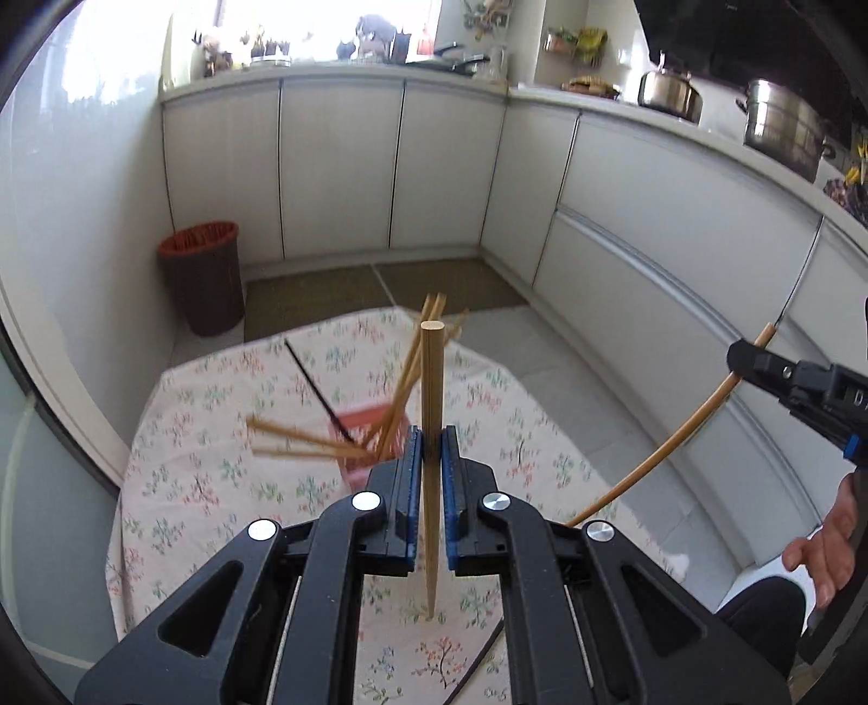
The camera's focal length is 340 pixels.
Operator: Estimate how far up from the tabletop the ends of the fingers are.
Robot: 24.6 centimetres
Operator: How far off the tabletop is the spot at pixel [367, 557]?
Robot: 27.9 centimetres
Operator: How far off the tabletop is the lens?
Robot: 35.8 centimetres
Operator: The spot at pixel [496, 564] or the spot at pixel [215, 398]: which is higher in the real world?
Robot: the spot at pixel [496, 564]
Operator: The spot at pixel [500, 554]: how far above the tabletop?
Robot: 28.5 centimetres
